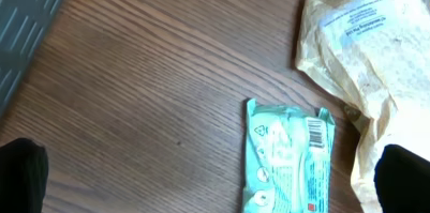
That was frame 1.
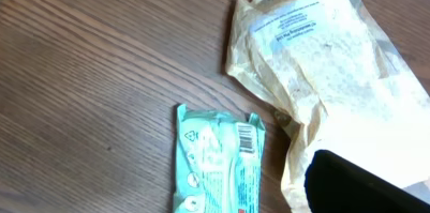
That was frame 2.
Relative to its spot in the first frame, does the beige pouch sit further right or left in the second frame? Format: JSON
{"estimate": "left"}

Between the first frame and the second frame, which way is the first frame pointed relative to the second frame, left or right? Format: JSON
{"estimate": "left"}

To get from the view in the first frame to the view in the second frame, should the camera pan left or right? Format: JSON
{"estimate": "right"}

